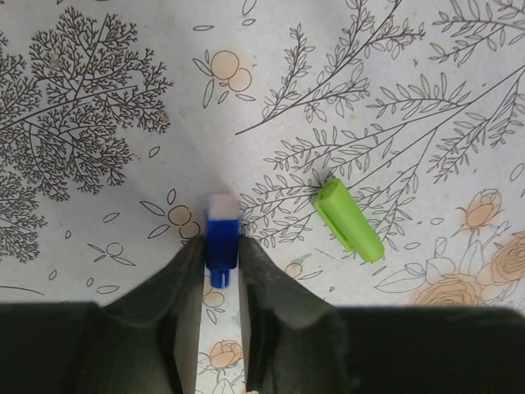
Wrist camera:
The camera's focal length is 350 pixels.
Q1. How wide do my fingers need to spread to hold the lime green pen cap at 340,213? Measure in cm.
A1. 1.5 centimeters.

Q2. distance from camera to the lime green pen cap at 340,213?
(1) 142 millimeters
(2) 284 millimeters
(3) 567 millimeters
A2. 1

